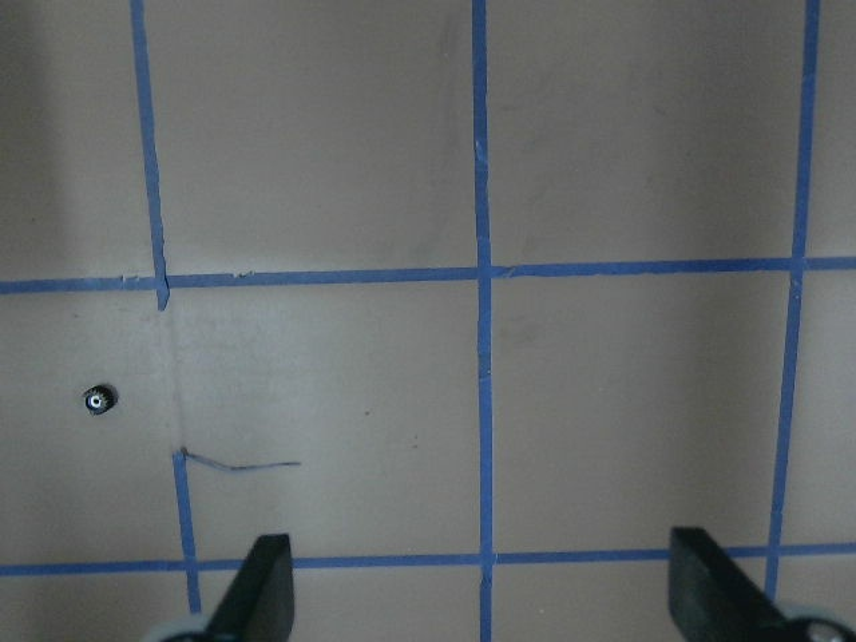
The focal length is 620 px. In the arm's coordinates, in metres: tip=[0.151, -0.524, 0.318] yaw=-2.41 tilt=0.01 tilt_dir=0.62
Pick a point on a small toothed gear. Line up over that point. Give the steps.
Small toothed gear: at (99, 397)
Spot straight below the gripper: (449, 349)
Offset right in the image ≈ -0.275 m
Offset up in the image ≈ -0.030 m
Image right, in the arm's axes = (cos(yaw), sin(yaw)) = (cos(-2.41), sin(-2.41)) = (-0.744, -0.668)
Image up, in the arm's axes = (-sin(yaw), cos(yaw)) = (0.668, -0.744)
Move = offset right × image right + offset up × image up = -0.275 × (-0.744, -0.668) + (-0.030) × (0.668, -0.744) = (0.185, 0.206) m
New position = tip + move = (0.151, -0.524) + (0.185, 0.206) = (0.336, -0.318) m
Distance to move = √(0.185² + 0.206²) = 0.277 m
Lined up to begin with (within 0.02 m)? 0.277 ≥ 0.02, so no
